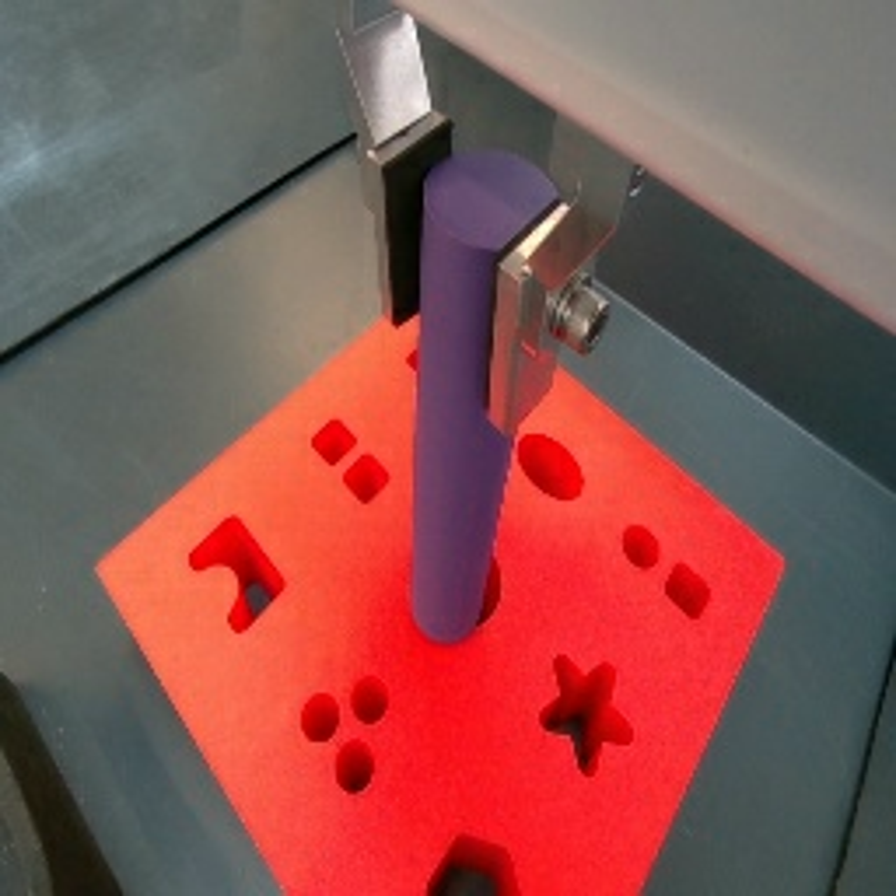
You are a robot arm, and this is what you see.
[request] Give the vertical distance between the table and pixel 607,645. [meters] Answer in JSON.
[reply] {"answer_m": 0.049}
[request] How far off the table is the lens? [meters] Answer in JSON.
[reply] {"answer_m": 0.272}
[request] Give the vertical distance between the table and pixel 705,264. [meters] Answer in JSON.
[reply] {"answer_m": 0.042}
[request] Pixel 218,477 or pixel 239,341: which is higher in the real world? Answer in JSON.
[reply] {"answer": "pixel 218,477"}
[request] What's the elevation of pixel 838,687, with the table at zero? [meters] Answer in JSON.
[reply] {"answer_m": 0.000}
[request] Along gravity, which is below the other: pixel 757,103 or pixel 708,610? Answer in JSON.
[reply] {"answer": "pixel 708,610"}
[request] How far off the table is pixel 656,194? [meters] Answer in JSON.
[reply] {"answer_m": 0.060}
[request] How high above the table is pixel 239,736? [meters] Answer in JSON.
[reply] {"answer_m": 0.050}
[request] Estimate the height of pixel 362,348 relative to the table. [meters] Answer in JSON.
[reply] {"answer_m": 0.050}
